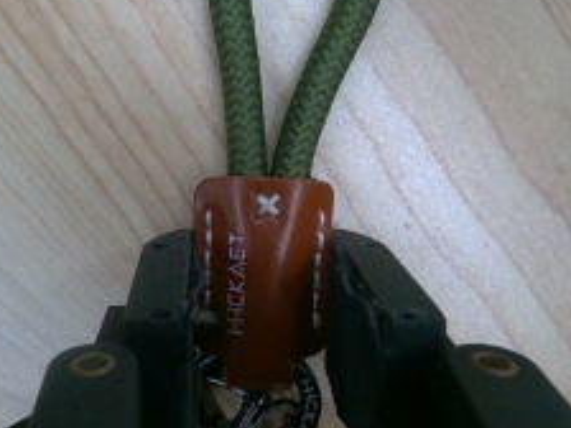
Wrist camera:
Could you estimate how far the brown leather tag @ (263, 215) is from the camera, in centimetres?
8.2 centimetres

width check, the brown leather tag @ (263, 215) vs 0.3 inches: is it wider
yes

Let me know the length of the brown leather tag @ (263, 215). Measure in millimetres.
33 millimetres

